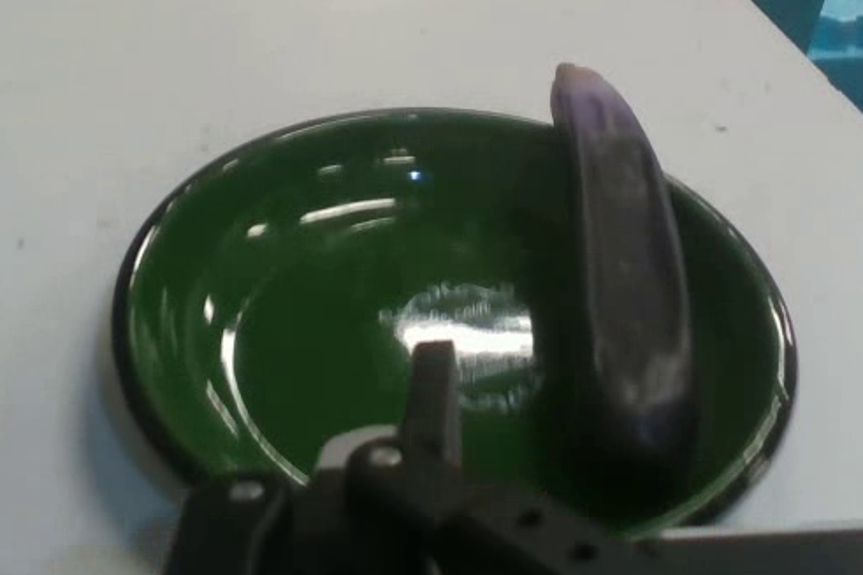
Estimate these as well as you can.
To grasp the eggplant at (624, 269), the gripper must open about 4 cm.
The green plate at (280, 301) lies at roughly 38 cm from the camera.
